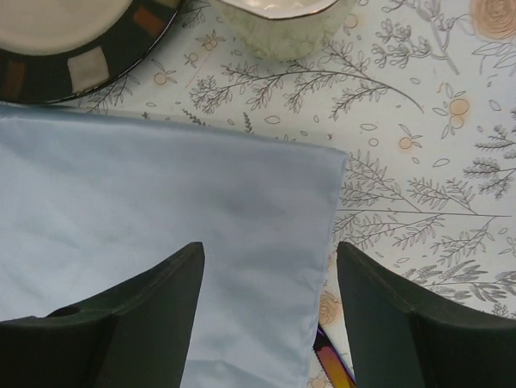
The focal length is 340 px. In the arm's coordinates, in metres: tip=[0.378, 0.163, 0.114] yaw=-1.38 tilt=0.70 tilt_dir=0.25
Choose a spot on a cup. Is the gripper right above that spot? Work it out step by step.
Cup: pixel (284, 28)
Where the gripper would land: (278, 209)
Gap right in the picture ≈ 0.005 m
Gap up in the picture ≈ 0.092 m
Picture right, in the arm's axes = (cos(yaw), sin(yaw)) = (cos(-1.38), sin(-1.38)) = (0.190, -0.982)
Picture up, in the arm's axes = (-sin(yaw), cos(yaw)) = (0.982, 0.190)
Move = gap right * picture right + gap up * picture up = 0.005 * (0.190, -0.982) + 0.092 * (0.982, 0.190) = (0.091, 0.013) m
New position = tip + move = (0.378, 0.163) + (0.091, 0.013) = (0.469, 0.176) m
Distance to move = sqrt(0.091^2 + 0.013^2) = 0.092 m
Lined up (within 0.02 m)? 0.092 >= 0.02, so no
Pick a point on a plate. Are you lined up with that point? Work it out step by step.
Plate: pixel (64, 47)
Where the gripper would land: (278, 209)
Gap right in the picture ≈ -0.140 m
Gap up in the picture ≈ 0.109 m
Picture right, in the arm's axes = (cos(yaw), sin(yaw)) = (cos(-1.38), sin(-1.38)) = (0.190, -0.982)
Picture up, in the arm's axes = (-sin(yaw), cos(yaw)) = (0.982, 0.190)
Move = gap right * picture right + gap up * picture up = -0.140 * (0.190, -0.982) + 0.109 * (0.982, 0.190) = (0.080, 0.158) m
New position = tip + move = (0.378, 0.163) + (0.080, 0.158) = (0.458, 0.321) m
Distance to move = sqrt(0.080^2 + 0.158^2) = 0.177 m
Lined up (within 0.02 m)? 0.177 >= 0.02, so no
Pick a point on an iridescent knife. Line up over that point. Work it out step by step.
Iridescent knife: pixel (336, 370)
Where the gripper would land: (278, 209)
Gap right in the picture ≈ 0.048 m
Gap up in the picture ≈ -0.132 m
Picture right, in the arm's axes = (cos(yaw), sin(yaw)) = (cos(-1.38), sin(-1.38)) = (0.190, -0.982)
Picture up, in the arm's axes = (-sin(yaw), cos(yaw)) = (0.982, 0.190)
Move = gap right * picture right + gap up * picture up = 0.048 * (0.190, -0.982) + (-0.132) * (0.982, 0.190) = (-0.121, -0.072) m
New position = tip + move = (0.378, 0.163) + (-0.121, -0.072) = (0.257, 0.091) m
Distance to move = sqrt((-0.121)^2 + (-0.072)^2) = 0.141 m
Already lined up (within 0.02 m)? 0.141 >= 0.02, so no
